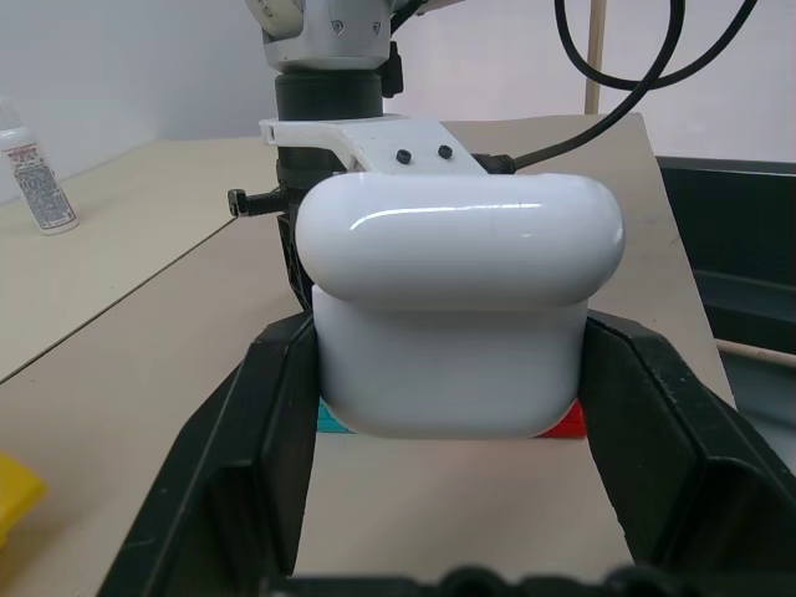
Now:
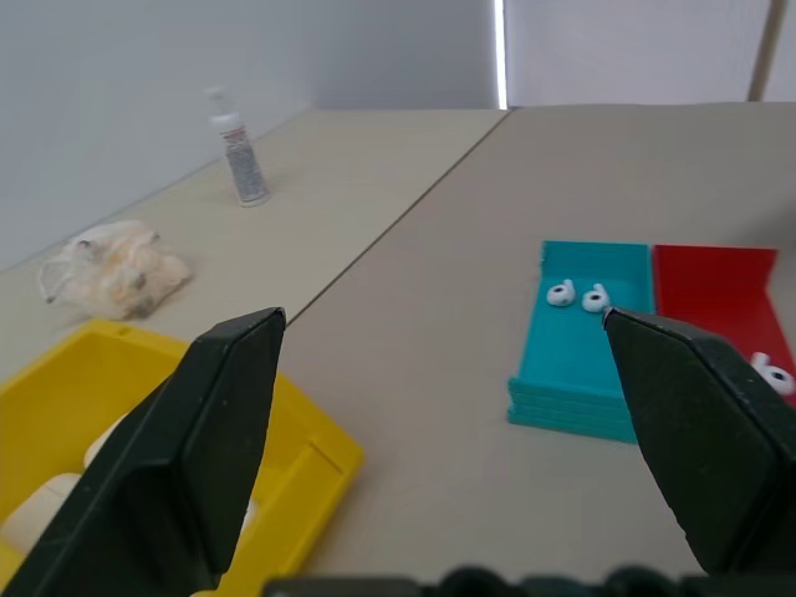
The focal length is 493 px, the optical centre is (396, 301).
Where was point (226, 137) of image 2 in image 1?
[12, 155]
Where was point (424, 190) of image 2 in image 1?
hidden
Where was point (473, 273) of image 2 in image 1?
[271, 282]
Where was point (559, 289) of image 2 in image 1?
hidden
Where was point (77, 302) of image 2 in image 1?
out of view
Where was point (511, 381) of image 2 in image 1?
hidden
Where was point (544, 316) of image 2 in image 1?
hidden
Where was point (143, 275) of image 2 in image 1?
out of view
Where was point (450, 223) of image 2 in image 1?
[263, 237]
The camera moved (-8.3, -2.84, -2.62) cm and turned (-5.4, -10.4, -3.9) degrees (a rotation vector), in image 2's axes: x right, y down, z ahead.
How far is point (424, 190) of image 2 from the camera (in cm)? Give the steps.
In image 1: hidden, so can't triangulate
Depth by eye ≈ 53.2 cm
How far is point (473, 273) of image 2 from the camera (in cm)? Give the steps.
In image 1: (271, 282)
Lens distortion: small
With the camera's turn undone = (271, 282) rotated by (5.4, 10.4, 3.9) degrees = (365, 231)
Parallax in x = 365 - 473 = -108 px
Pixels from centre = 365 - 396 = -31 px
Depth = (focal length * move right - pixels from centre * move ahead) / parallax = (493 * (-8.3) - (-31) * (-2.62)) / (-108) = (-4091.9 - 81.22) / (-108) = -4173.12 / (-108) = 38.6 cm
